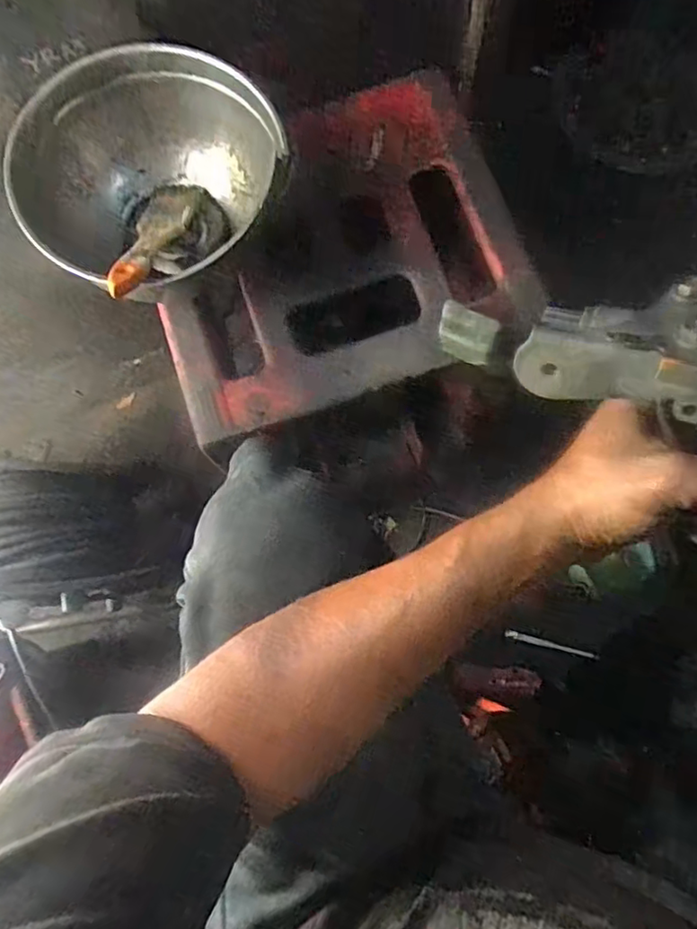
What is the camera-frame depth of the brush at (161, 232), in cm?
44.3
